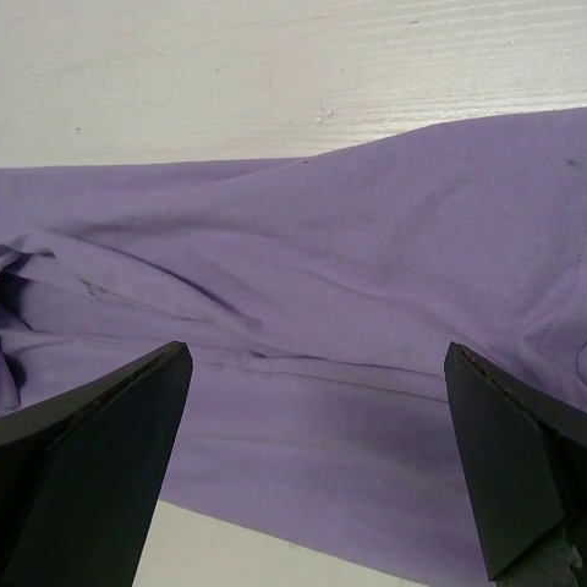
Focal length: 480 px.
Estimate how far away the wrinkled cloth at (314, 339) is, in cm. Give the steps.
Real size ~ 21.4 cm
Opposite edges: (296, 159), (337, 555)
Size in pixels = sqrt((337 - 296)**2 + (555 - 159)**2) = 398 px
Depth = focal length * real size / size in pixels = 480 * 21.4 / 398 = 25.8 cm
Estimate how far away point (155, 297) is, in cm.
29.9
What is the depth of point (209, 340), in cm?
28.5
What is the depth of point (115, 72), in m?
0.303
